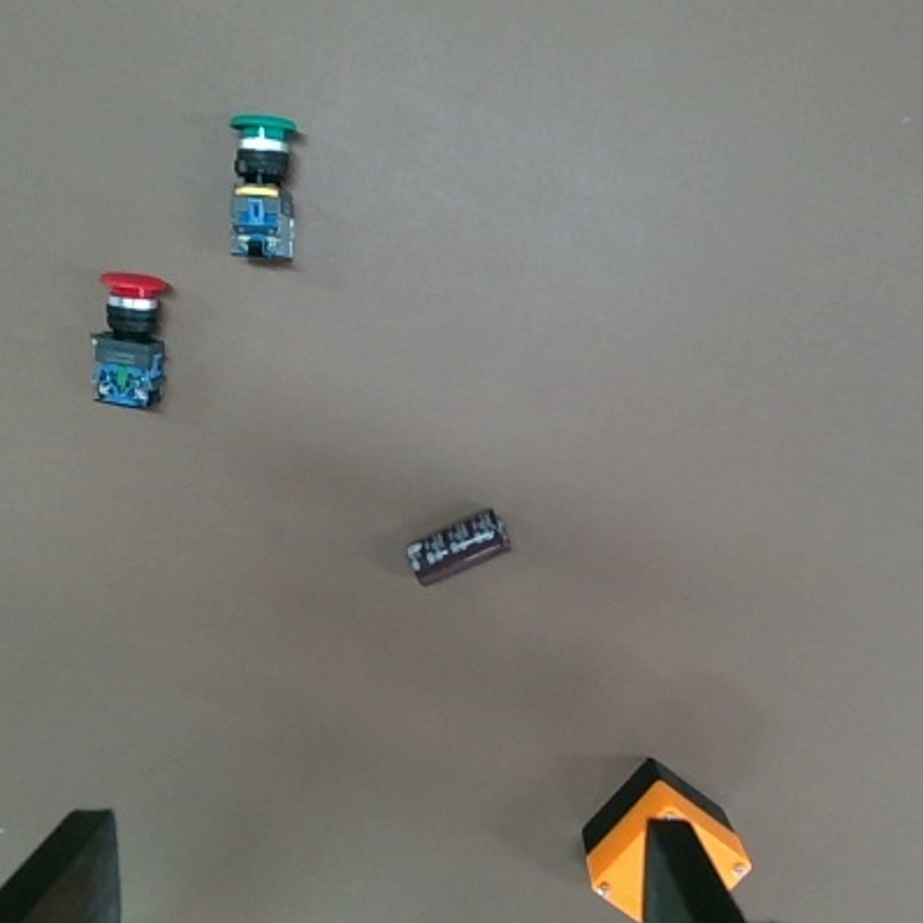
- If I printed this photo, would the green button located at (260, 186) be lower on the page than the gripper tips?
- No
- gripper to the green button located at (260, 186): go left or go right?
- Left
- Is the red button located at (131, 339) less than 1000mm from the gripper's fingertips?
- Yes
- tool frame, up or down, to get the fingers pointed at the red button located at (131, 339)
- Up
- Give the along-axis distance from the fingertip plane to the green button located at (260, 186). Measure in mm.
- 369mm
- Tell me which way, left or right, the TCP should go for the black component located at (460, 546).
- Right
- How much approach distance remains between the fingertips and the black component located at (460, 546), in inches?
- 15.9in
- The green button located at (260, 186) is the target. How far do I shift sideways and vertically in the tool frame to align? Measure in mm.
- Left by 92mm / up by 204mm
